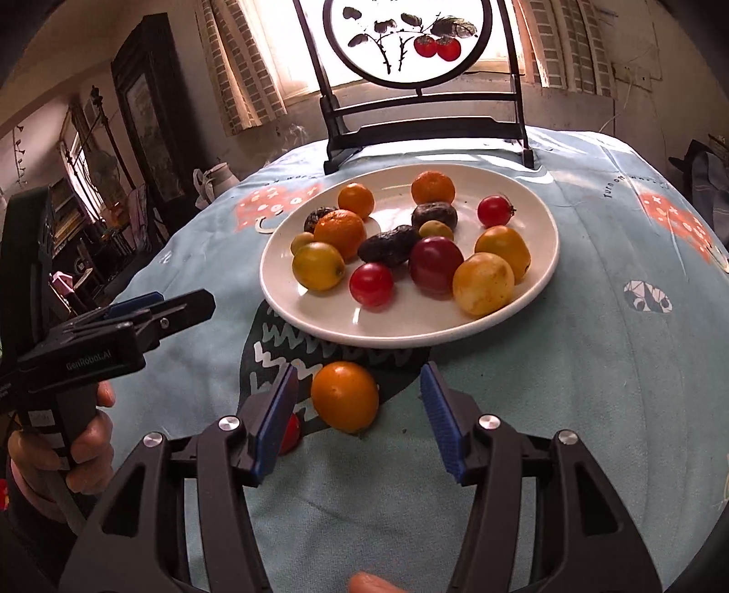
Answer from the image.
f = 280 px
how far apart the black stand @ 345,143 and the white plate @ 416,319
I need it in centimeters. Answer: 43.8 centimeters or so.
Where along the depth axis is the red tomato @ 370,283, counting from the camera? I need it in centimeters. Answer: Estimated at 18.3 centimeters.
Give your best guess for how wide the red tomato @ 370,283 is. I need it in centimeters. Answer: roughly 3.0 centimeters
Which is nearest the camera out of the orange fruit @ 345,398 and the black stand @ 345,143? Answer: The orange fruit is closest.
